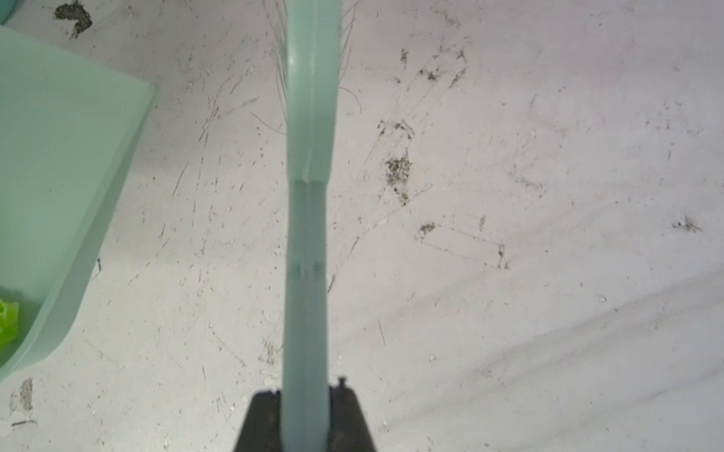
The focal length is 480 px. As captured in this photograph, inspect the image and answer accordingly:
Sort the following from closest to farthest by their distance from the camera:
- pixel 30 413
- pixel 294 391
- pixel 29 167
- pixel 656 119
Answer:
pixel 294 391 → pixel 29 167 → pixel 656 119 → pixel 30 413

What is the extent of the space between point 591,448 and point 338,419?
255mm

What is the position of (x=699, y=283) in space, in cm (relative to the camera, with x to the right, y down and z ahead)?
(17.8, 2.5, 29.4)

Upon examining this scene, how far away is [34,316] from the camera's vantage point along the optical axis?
19.1 centimetres

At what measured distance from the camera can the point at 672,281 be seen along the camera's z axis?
29.5cm

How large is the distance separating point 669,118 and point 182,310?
1.009 ft

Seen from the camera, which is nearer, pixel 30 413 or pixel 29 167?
pixel 29 167

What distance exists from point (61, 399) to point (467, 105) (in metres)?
0.313

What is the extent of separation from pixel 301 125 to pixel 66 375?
30.8cm

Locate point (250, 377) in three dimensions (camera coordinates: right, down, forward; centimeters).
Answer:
(-7.0, 8.4, 30.7)

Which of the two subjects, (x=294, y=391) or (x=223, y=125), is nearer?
(x=294, y=391)

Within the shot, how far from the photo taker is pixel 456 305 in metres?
0.301

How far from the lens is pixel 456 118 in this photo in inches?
11.74

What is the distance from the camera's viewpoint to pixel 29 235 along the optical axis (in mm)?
190

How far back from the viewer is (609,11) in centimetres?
29.3

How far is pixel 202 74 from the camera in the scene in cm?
30.5

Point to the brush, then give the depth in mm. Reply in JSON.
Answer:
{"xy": [315, 20], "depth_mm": 84}

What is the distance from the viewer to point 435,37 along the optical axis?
0.298m
